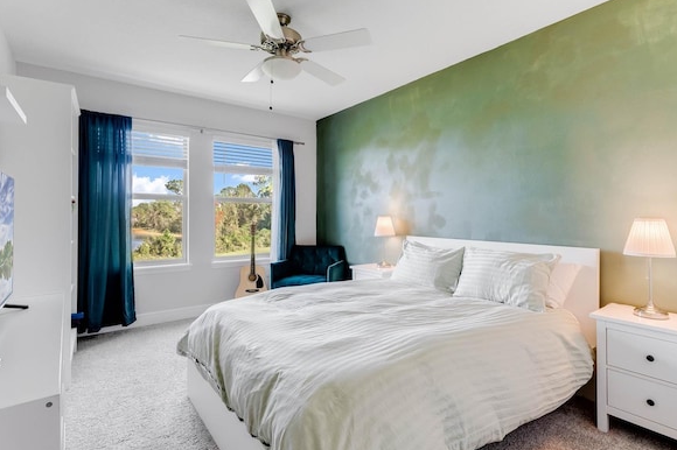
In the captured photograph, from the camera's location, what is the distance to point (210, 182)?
4.52m

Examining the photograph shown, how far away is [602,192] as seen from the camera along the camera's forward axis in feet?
7.84

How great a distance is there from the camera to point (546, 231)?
8.88ft

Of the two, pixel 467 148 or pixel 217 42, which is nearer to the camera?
pixel 217 42

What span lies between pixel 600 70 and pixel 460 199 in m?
1.44

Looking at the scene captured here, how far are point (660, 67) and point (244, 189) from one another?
4.28 metres

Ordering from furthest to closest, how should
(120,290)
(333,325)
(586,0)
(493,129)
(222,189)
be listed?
(222,189), (120,290), (493,129), (586,0), (333,325)

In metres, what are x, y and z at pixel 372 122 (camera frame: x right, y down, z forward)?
(0.43, -1.27, 4.38)

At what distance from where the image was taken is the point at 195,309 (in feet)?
14.7

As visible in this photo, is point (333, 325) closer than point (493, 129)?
Yes

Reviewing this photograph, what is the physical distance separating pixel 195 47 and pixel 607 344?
146 inches

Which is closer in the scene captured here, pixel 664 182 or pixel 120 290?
pixel 664 182

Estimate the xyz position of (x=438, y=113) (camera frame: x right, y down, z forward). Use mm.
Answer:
(1012, -1130, 3534)

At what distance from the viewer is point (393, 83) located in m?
3.86

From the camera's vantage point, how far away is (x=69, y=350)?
2807 millimetres

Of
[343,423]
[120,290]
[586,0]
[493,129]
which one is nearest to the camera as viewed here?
[343,423]

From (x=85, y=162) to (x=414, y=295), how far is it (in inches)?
137

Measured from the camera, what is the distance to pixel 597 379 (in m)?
2.12

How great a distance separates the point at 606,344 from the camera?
2.05 metres

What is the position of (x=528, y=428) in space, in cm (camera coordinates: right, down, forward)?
(113, 121, 210)

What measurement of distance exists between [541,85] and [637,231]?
1.34 m

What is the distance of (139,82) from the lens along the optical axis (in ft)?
12.8

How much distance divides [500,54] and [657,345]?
2399mm
